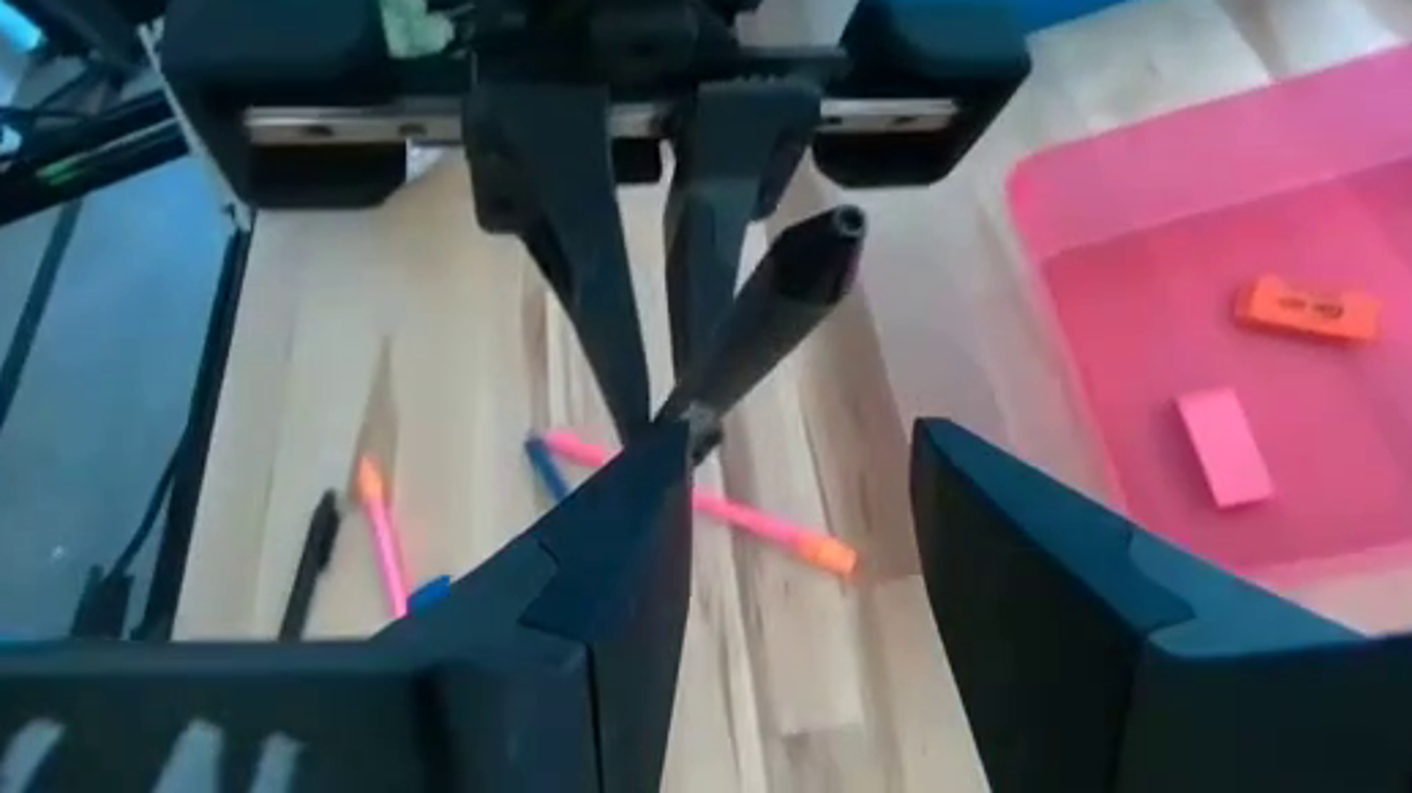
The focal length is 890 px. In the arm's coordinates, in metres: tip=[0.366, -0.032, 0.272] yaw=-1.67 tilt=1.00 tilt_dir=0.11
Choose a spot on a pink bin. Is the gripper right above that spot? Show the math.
Pink bin: at (1380, 178)
Going straight down, the gripper lands at: (991, 763)
Offset right in the image: about 0.211 m
Offset up in the image: about 0.229 m
Image right, in the arm's axes = (cos(yaw), sin(yaw)) = (cos(-1.67), sin(-1.67)) = (-0.099, -0.995)
Image up, in the arm's axes = (-sin(yaw), cos(yaw)) = (0.995, -0.099)
Move = offset right * image right + offset up * image up = 0.211 * (-0.099, -0.995) + 0.229 * (0.995, -0.099) = (0.207, -0.233) m
Goal = tip + move = (0.366, -0.032) + (0.207, -0.233) = (0.573, -0.265) m
Length of the move = sqrt(0.207^2 + (-0.233)^2) = 0.312 m
Lined up (within 0.02 m)? 0.312 >= 0.02, so no
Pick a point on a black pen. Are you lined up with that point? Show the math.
Black pen: at (320, 532)
Going straight down, the gripper lands at: (991, 763)
Offset right in the image: about -0.328 m
Offset up in the image: about 0.120 m
Image right, in the arm's axes = (cos(yaw), sin(yaw)) = (cos(-1.67), sin(-1.67)) = (-0.099, -0.995)
Image up, in the arm's axes = (-sin(yaw), cos(yaw)) = (0.995, -0.099)
Move = offset right * image right + offset up * image up = -0.328 * (-0.099, -0.995) + 0.120 * (0.995, -0.099) = (0.152, 0.314) m
Goal = tip + move = (0.366, -0.032) + (0.152, 0.314) = (0.518, 0.282) m
Length of the move = sqrt(0.152^2 + 0.314^2) = 0.349 m
Lined up (within 0.02 m)? 0.349 >= 0.02, so no
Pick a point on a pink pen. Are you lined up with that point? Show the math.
Pink pen: at (805, 543)
Going straight down, the gripper lands at: (991, 763)
Offset right in the image: about -0.065 m
Offset up in the image: about 0.090 m
Image right, in the arm's axes = (cos(yaw), sin(yaw)) = (cos(-1.67), sin(-1.67)) = (-0.099, -0.995)
Image up, in the arm's axes = (-sin(yaw), cos(yaw)) = (0.995, -0.099)
Move = offset right * image right + offset up * image up = -0.065 * (-0.099, -0.995) + 0.090 * (0.995, -0.099) = (0.096, 0.056) m
Goal = tip + move = (0.366, -0.032) + (0.096, 0.056) = (0.462, 0.024) m
Length of the move = sqrt(0.096^2 + 0.056^2) = 0.111 m
Lined up (within 0.02 m)? 0.111 >= 0.02, so no
